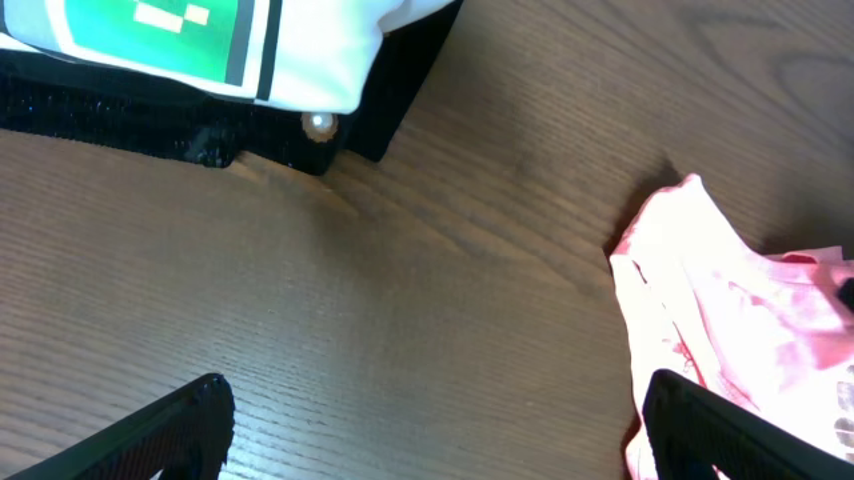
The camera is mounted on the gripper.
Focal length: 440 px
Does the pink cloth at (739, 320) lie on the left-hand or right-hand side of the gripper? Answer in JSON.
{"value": "right"}
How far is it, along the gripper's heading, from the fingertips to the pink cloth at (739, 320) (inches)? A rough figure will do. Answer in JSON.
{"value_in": 8}
